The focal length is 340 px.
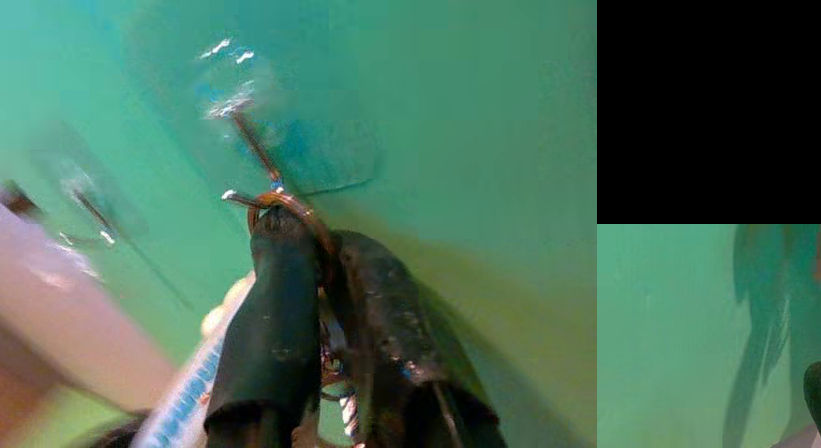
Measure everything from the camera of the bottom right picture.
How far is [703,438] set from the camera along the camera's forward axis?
25.9 centimetres

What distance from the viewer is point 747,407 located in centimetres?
28.2

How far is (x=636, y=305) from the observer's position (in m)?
0.162

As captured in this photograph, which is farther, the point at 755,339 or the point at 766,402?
the point at 766,402

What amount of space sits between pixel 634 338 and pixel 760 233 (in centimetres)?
9.0

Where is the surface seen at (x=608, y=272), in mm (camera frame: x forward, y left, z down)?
(145, 43, -28)

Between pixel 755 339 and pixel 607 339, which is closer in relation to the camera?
pixel 607 339

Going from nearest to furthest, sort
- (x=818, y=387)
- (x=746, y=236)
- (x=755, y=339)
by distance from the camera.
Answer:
(x=818, y=387) → (x=746, y=236) → (x=755, y=339)

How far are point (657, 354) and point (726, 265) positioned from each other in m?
0.061

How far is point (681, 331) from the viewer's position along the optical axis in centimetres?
19.0

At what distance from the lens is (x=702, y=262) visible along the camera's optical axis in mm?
177

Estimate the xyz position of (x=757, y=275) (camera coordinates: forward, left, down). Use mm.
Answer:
(208, -28, -36)

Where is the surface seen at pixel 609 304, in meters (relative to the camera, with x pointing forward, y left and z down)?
(0.152, 0.045, -0.014)

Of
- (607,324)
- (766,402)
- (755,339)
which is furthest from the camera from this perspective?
(766,402)

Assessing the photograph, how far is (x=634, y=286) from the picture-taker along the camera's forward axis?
157mm

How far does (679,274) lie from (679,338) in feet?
0.126

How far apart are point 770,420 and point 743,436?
37 millimetres

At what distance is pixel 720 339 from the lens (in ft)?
0.705

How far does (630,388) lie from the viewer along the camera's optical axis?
182 millimetres

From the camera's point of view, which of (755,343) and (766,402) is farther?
(766,402)

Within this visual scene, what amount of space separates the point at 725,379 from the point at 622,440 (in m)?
0.081

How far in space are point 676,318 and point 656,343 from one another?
0.017m

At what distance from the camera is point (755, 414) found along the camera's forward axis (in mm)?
299
